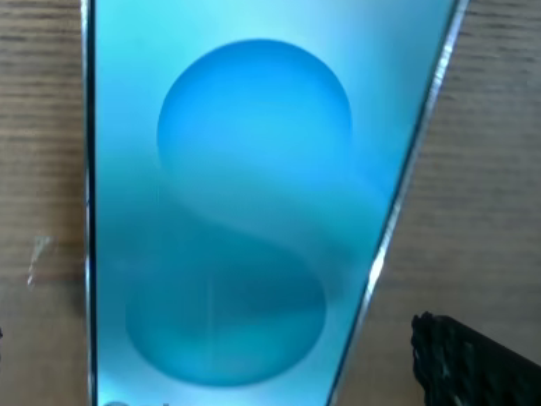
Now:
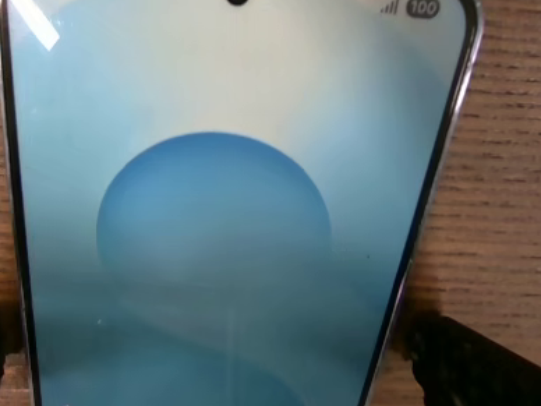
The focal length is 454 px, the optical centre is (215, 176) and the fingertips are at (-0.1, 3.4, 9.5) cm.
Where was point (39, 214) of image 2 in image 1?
[109, 114]
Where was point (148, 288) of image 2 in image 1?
[200, 176]
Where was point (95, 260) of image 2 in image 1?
[154, 155]
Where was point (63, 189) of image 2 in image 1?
[131, 90]
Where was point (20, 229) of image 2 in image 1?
[91, 128]
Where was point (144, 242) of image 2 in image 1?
[200, 135]
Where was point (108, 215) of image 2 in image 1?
[167, 113]
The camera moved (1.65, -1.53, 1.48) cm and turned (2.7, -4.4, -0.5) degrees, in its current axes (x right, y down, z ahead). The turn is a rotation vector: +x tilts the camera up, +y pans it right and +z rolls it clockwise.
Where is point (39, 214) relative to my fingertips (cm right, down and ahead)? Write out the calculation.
Same point in image 1: (109, 114)
Lens distortion: small
Without the rotation = (109, 114) rotated by (-2.7, 4.4, 0.5) degrees = (146, 136)
Parallax in x = 146 - 39 = 107 px
Pixels from centre = 146 - 215 = -69 px
Depth = (focal length * move right - pixels from centre * move ahead) / parallax = (454 * 1.65 - (-69) * 1.48) / 107 = (749.1 - (-102.12)) / 107 = 851.22 / 107 = 8.0 cm
Right of the camera = (x - centre x) * depth / focal length = (39 - 215) * 8.0 / 454 = -3.1 cm
Down from the camera = (y - centre y) * depth / focal length = (214 - 176) * 8.0 / 454 = 0.7 cm
From the fingertips = (right, down, depth) - fingertips = (-3.1, 0.7, 8.0) - (-0.1, 3.4, 9.5) = (-3.0, -2.7, -1.5) cm
Is that point where the fingertips would close? no
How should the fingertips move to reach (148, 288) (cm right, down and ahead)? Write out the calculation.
Same point in image 1: (200, 176)
Lens distortion: small
Without the rotation = (200, 176) rotated by (-2.7, 4.4, 0.5) degrees = (235, 197)
Parallax in y = 197 - 288 = -91 px
Pixels from centre = 197 - 176 = 21 px
Depth = (focal length * move down - pixels from centre * move ahead) / parallax = (454 * (-1.53) - 21 * 1.48) / (-91) = (-694.62 - 31.08) / (-91) = -725.7 / (-91) = 8.0 cm
Right of the camera = (x - centre x) * depth / focal length = (148 - 215) * 8.0 / 454 = -1.2 cm
Down from the camera = (y - centre y) * depth / focal length = (288 - 176) * 8.0 / 454 = 2.0 cm
From the fingertips = (right, down, depth) - fingertips = (-1.2, 2.0, 8.0) - (-0.1, 3.4, 9.5) = (-1.1, -1.4, -1.5) cm
Is that point where the fingertips would close? no
